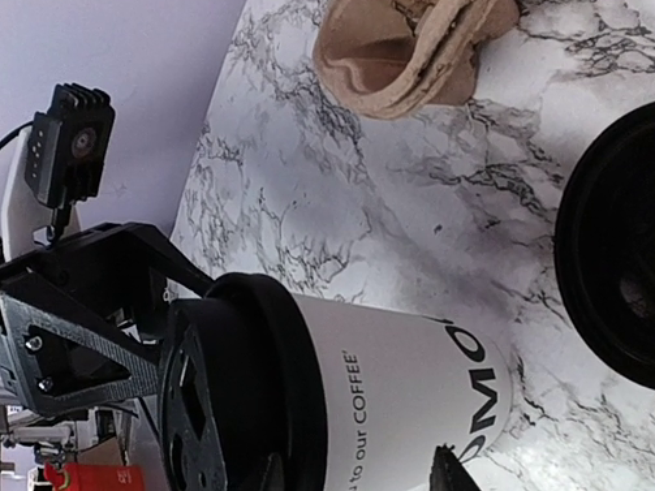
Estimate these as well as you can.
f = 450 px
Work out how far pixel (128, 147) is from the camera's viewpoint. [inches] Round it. About 23 inches.
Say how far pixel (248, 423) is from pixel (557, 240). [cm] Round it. Approximately 11 centimeters.
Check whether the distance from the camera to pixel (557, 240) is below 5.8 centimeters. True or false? false
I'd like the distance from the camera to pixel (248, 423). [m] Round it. 0.10 meters from the camera.
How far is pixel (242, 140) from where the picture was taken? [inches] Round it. 17 inches from the camera.
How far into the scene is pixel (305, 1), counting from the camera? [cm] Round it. Depth: 37 centimeters.
